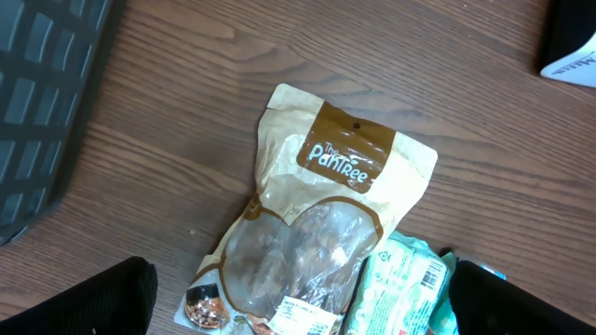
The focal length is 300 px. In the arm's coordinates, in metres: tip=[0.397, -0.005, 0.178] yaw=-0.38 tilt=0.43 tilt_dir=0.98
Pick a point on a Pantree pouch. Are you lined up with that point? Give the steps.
Pantree pouch: pixel (325, 214)
Where the gripper would land: (280, 203)
Gap right in the image ≈ 0.037 m
Gap up in the image ≈ -0.010 m
Image right, in the arm's axes = (cos(yaw), sin(yaw)) = (cos(-0.38), sin(-0.38)) = (0.929, -0.371)
Image up, in the arm's axes = (-sin(yaw), cos(yaw)) = (0.371, 0.929)
Move = gap right × image right + gap up × image up = 0.037 × (0.929, -0.371) + (-0.010) × (0.371, 0.929) = (0.031, -0.023) m
Goal = tip + move = (0.397, -0.005) + (0.031, -0.023) = (0.428, -0.028) m
Length of the move = √(0.031² + (-0.023)²) = 0.039 m
Lined up (within 0.02 m)? 0.039 ≥ 0.02, so no
